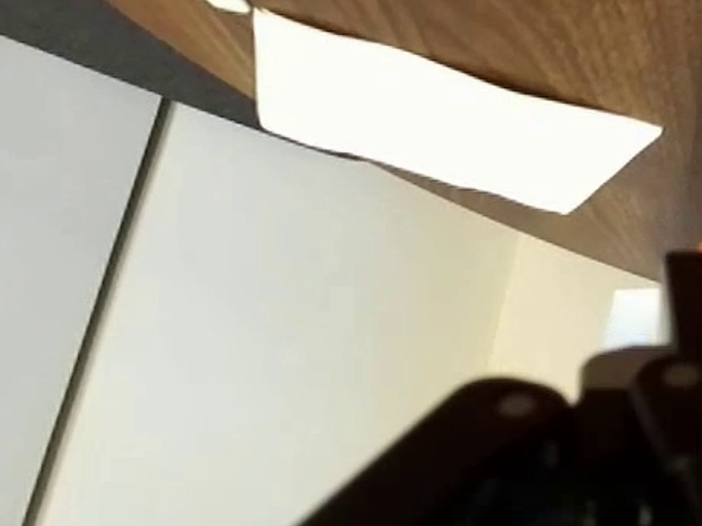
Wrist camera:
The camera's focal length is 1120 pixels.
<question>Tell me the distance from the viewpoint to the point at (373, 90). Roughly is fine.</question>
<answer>Roughly 0.37 metres</answer>
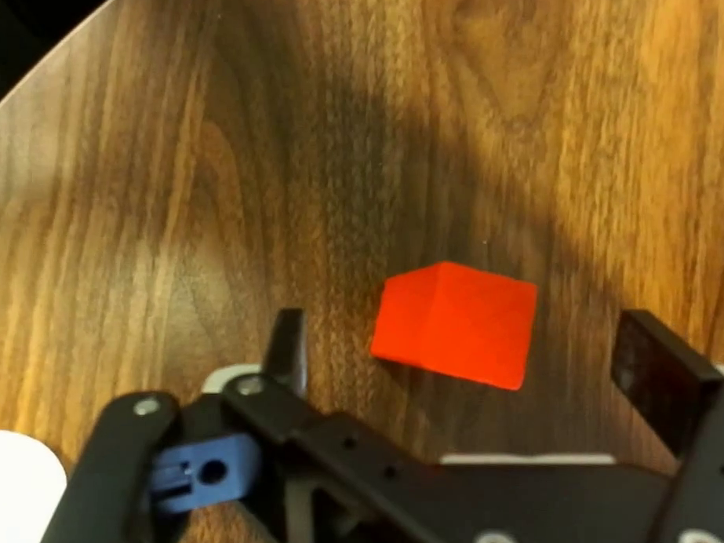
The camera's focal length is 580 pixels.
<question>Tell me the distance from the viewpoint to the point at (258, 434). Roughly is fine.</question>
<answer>Roughly 0.10 metres</answer>
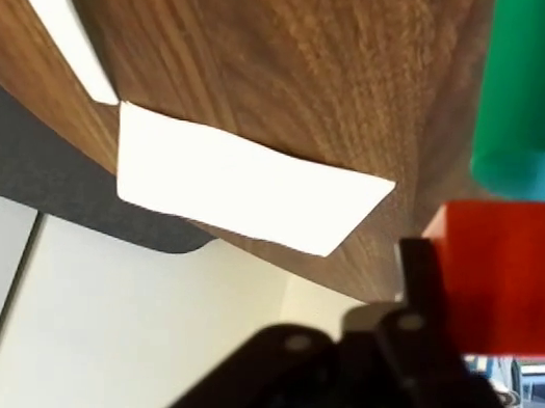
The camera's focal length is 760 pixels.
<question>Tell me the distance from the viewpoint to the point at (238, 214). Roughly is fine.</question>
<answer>Roughly 0.42 metres</answer>
